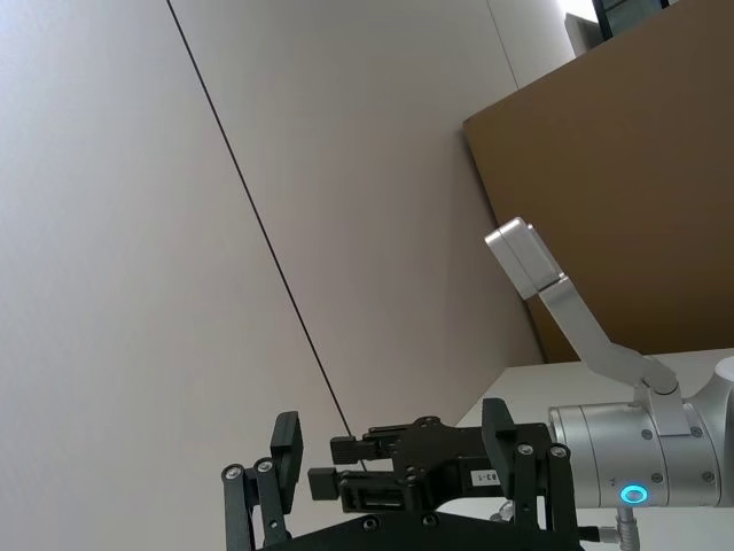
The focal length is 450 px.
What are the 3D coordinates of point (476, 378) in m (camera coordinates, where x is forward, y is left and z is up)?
(0.842, -0.201, -0.204)

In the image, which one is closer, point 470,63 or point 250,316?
point 250,316

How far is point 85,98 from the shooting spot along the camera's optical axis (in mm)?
460

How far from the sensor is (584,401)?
0.717 metres

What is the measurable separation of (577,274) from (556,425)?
0.705 metres

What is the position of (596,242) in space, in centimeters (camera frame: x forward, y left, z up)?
(85.8, -43.5, 4.9)

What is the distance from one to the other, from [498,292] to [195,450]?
0.685 m

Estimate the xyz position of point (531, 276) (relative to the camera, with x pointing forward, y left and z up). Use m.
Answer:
(0.250, -0.090, -0.004)

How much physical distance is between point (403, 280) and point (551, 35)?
1199mm

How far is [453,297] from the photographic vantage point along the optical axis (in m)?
0.839

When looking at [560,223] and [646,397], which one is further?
[560,223]

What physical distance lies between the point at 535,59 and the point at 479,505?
1.246 meters

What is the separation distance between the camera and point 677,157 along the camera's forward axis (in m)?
0.746

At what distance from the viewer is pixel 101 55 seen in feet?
1.571

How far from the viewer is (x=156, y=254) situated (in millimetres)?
479

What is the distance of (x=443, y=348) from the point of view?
78.8 cm

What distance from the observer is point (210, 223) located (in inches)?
20.87

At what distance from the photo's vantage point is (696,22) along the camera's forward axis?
0.686 m

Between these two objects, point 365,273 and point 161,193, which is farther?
point 365,273

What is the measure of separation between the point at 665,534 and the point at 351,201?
1.795 ft

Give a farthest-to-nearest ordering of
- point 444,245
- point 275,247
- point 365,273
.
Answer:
point 444,245 → point 365,273 → point 275,247

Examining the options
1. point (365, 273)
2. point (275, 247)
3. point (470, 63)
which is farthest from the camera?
point (470, 63)

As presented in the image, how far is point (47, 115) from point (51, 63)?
5.6 cm
